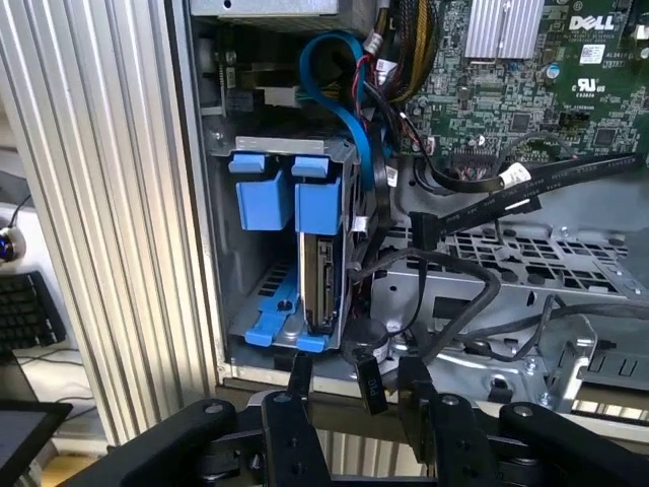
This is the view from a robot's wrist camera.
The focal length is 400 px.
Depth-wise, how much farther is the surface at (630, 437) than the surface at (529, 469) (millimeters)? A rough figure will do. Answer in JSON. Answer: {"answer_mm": 103}
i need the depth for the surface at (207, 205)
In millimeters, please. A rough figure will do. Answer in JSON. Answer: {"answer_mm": 203}
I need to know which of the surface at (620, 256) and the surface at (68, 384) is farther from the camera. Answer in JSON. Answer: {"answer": "surface at (68, 384)"}
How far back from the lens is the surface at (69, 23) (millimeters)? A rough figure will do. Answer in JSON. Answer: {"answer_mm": 345}
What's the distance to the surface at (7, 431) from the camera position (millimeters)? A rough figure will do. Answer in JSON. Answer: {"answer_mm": 577}
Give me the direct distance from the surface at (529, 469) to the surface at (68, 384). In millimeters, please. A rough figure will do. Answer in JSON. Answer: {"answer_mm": 825}
